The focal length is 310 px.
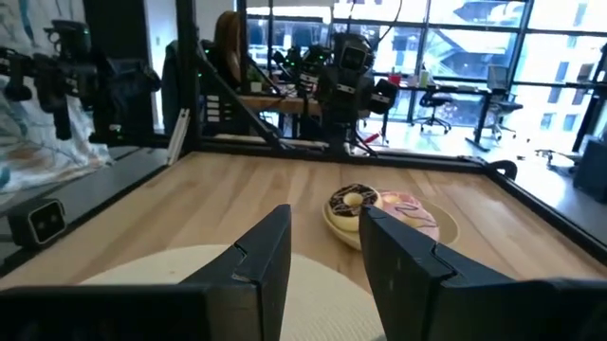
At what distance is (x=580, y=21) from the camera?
3.900 meters

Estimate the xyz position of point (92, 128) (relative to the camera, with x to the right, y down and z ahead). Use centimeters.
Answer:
(-54.8, -10.6, 80.3)

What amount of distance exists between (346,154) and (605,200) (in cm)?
316.1

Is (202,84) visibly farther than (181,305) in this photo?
Yes

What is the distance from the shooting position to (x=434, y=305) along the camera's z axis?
6.0 cm

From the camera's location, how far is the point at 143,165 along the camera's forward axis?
67.5 cm

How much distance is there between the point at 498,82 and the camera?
4255mm

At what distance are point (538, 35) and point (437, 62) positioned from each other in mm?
1273

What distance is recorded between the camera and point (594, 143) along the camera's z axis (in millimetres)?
2831

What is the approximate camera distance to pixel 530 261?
0.411 m

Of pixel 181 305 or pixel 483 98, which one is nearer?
pixel 181 305

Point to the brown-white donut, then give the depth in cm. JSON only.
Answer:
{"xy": [352, 201], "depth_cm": 47.1}

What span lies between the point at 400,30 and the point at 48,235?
15.331ft

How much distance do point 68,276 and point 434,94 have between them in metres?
4.725

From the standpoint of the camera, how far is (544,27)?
399.0 centimetres

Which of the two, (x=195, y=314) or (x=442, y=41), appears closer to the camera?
(x=195, y=314)

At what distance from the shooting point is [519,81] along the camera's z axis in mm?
4182

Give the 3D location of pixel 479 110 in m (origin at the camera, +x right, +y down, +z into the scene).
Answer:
(2.524, -0.833, 4.364)
